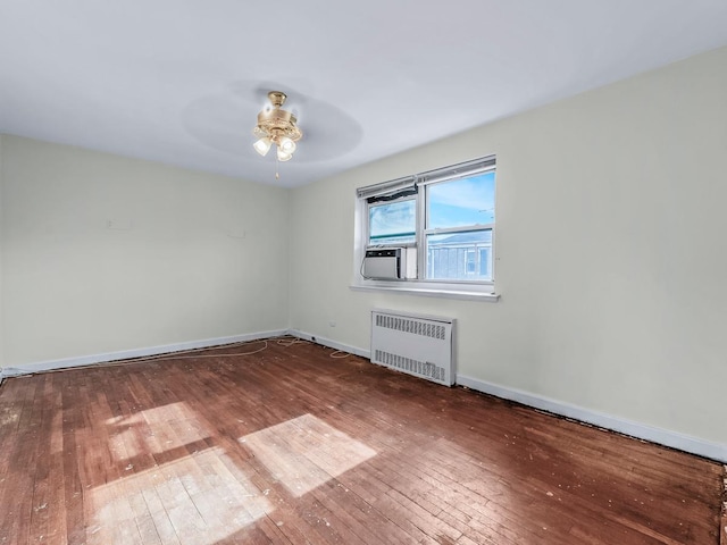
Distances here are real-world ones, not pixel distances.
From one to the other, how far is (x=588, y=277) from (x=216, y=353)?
4.07m

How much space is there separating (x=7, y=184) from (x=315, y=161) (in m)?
3.04

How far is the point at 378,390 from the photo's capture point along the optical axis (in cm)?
302

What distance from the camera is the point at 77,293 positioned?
11.7 ft

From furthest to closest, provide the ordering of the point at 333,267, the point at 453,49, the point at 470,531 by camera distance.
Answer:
the point at 333,267
the point at 453,49
the point at 470,531

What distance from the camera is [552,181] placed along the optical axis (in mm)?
2545

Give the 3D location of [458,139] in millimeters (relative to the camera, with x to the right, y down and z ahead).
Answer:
(910, -1280, 3131)

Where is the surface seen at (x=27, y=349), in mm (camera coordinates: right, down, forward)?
(-3419, 781, 3324)

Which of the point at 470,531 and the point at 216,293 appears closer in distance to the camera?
the point at 470,531

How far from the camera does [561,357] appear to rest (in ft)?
8.13

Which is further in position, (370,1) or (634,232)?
(634,232)

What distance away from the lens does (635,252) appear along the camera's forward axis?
217cm

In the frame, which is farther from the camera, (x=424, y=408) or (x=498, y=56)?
(x=424, y=408)

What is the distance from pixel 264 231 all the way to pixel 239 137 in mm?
1954

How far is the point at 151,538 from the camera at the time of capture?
1.35m

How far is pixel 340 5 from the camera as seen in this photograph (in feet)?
5.23

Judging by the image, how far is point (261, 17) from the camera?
66.1 inches

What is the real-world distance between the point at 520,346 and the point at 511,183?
1.38m

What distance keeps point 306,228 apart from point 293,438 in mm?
3358

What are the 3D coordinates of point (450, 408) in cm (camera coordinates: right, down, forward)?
(70, 109, 263)

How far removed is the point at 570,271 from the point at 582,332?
45 centimetres

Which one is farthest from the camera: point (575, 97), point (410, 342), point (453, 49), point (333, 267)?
point (333, 267)

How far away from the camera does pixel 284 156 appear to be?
264cm
